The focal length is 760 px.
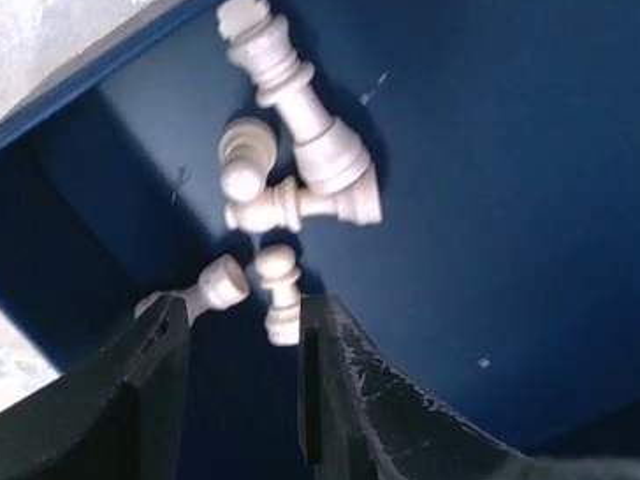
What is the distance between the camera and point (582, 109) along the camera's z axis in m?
0.204

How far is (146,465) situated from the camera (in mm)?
96

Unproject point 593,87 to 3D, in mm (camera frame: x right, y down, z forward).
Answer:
(72, -41, 200)

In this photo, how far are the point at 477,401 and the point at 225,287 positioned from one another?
0.093 m

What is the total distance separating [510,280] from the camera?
228 millimetres

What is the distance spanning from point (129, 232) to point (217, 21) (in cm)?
6.7

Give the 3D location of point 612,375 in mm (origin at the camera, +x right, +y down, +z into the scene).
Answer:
(92, 42, 243)

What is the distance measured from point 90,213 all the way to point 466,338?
119 mm

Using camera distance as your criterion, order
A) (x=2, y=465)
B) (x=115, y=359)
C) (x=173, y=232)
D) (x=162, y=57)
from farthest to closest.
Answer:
(x=173, y=232) > (x=162, y=57) > (x=115, y=359) > (x=2, y=465)

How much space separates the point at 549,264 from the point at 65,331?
0.137 metres

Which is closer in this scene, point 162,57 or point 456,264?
point 162,57

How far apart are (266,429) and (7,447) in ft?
0.598

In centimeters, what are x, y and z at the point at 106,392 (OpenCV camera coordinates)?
(-2.6, 1.8, 9.3)

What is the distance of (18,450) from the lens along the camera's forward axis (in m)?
0.073

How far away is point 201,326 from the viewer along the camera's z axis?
9.18 inches

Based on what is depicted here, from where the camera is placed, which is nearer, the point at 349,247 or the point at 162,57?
the point at 162,57

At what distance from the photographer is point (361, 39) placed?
0.636ft

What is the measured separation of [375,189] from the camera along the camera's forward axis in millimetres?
198

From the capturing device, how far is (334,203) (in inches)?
7.91

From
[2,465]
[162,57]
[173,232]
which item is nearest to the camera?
[2,465]

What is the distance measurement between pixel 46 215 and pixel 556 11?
0.143 m

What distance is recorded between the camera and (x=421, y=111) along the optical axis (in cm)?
20.3

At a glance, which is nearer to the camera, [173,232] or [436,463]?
[436,463]
